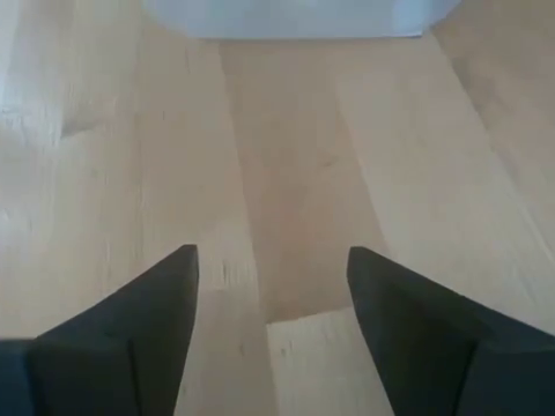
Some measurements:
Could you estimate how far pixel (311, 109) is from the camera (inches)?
About 6.3 in.
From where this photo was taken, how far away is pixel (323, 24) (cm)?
About 17.8 cm.
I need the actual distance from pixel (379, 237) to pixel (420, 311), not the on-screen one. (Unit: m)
About 0.060 m.
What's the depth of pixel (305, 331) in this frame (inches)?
About 4.9 in.
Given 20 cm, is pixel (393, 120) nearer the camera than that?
Yes.
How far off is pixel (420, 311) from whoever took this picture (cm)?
About 7.3 cm.
